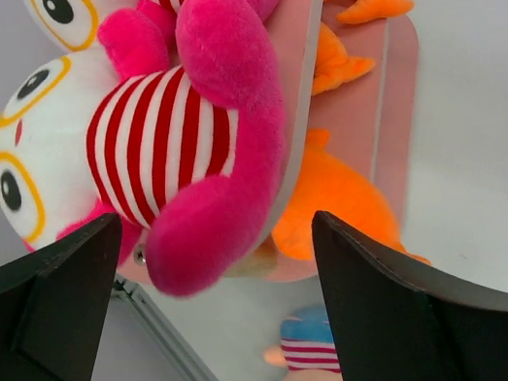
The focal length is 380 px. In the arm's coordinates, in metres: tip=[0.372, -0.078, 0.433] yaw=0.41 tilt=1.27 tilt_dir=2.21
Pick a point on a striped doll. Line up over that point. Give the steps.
Striped doll: at (174, 149)
Spot straight below the gripper: (215, 222)
Gap right in the image ≈ -0.011 m
Gap up in the image ≈ 0.030 m
Image right, in the arm's axes = (cos(yaw), sin(yaw)) = (cos(0.41), sin(0.41)) = (0.917, 0.399)
Image up, in the arm's axes = (-sin(yaw), cos(yaw)) = (-0.399, 0.917)
Move = gap right × image right + gap up × image up = -0.011 × (0.917, 0.399) + 0.030 × (-0.399, 0.917) = (-0.022, 0.023) m
Goal = tip + move = (0.372, -0.078) + (-0.022, 0.023) = (0.350, -0.055) m
Length of the move = √((-0.022)² + 0.023²) = 0.032 m
Lined up to begin with (within 0.02 m)? 0.032 ≥ 0.02, so no
